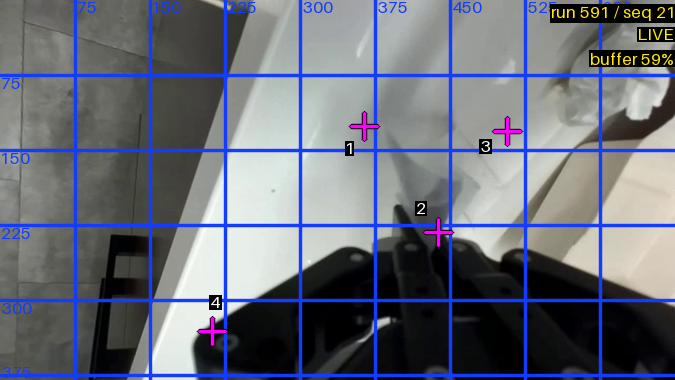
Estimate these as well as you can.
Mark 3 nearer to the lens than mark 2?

No.

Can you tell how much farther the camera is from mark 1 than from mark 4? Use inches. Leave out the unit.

3.6

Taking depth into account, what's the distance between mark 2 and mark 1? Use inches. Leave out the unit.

2.6

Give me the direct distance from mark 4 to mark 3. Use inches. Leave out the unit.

7.3

